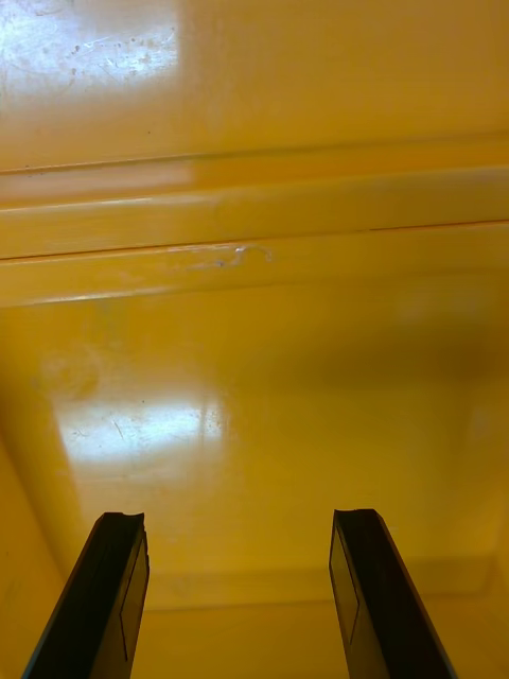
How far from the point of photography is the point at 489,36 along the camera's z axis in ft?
0.498

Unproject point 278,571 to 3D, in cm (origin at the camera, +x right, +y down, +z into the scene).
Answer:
(2.4, 16.7, 28.6)

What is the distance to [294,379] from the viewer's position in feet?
0.712

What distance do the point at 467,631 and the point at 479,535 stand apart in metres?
0.070

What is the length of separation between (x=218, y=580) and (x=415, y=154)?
0.949 feet

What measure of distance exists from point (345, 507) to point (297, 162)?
207 mm

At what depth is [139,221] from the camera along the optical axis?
0.118 m

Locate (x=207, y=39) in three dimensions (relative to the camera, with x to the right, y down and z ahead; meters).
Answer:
(-0.014, -0.107, 0.153)

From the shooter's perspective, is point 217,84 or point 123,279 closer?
point 123,279

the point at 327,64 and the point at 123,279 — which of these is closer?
the point at 123,279

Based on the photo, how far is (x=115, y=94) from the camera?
0.161 m

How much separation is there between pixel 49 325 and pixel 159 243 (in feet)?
0.367

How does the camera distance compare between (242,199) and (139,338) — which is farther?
(139,338)

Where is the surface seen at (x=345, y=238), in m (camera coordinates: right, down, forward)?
(0.029, -0.026, 0.119)

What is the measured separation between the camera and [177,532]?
0.269m

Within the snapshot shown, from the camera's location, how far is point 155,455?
24.0 centimetres

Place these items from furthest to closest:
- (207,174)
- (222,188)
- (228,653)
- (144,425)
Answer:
(228,653), (144,425), (207,174), (222,188)

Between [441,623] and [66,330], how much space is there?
0.312m

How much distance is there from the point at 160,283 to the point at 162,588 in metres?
0.262

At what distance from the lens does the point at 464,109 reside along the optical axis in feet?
0.533

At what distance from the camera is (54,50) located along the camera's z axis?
0.155 m

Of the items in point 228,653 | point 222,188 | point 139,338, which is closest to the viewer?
point 222,188

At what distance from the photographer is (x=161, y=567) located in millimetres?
284
